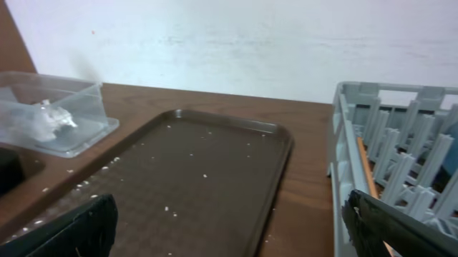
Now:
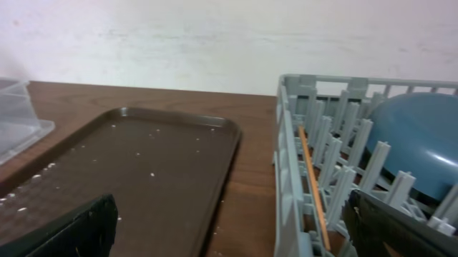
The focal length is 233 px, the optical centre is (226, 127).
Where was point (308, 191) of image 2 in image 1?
hidden
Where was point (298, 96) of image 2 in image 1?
[357, 105]
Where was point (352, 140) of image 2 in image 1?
[423, 157]
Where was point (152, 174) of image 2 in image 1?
[205, 175]
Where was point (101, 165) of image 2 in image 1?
[158, 163]
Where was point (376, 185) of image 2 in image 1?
[454, 211]
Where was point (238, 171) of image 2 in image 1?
[290, 180]
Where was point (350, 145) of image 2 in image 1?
[420, 163]
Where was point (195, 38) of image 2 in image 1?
[249, 43]
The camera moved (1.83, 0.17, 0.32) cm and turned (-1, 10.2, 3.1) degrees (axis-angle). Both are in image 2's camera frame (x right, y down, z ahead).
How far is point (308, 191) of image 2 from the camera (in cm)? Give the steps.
Same point in image 1: hidden, so can't triangulate
Estimated depth ≈ 31.3 cm
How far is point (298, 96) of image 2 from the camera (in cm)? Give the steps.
Same point in image 1: (357, 105)
Lens distortion: small
With the camera's turn undone = (357, 105) rotated by (1, -10.2, -3.1) degrees = (306, 97)
Shift in x = 306 - 298 = 8 px, too small to triangulate
Estimated depth ≈ 46.6 cm
